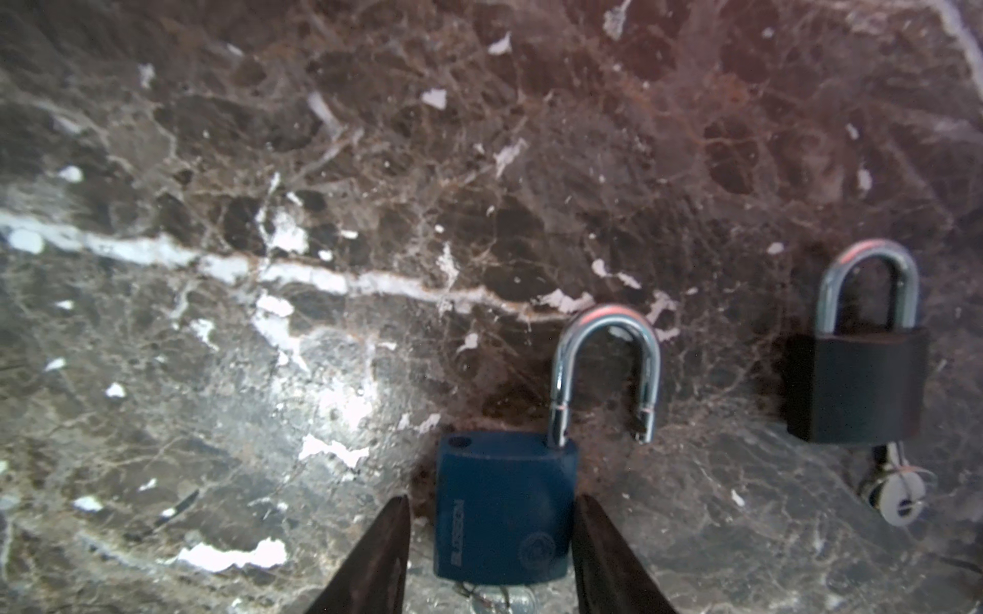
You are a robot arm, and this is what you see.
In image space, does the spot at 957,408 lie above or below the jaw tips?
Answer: above
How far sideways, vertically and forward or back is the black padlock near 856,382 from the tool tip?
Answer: 0.096 m right, 0.034 m up and 0.010 m forward
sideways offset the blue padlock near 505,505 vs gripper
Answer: 0.006 m right
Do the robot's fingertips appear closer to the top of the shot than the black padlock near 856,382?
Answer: no
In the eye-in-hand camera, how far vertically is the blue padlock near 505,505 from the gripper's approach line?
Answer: 0.010 m up
